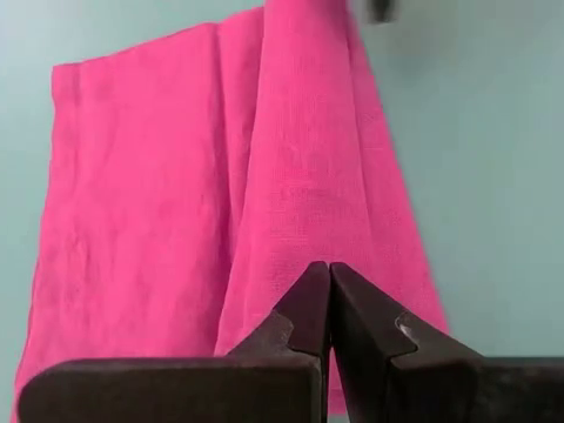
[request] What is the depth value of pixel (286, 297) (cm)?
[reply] 8.1 centimeters
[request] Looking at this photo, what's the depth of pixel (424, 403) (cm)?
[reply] 4.6 centimeters
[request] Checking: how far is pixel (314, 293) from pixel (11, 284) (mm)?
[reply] 224 millimeters
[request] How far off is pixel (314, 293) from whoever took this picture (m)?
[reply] 0.083 meters
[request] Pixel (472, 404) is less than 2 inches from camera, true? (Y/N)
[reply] Y
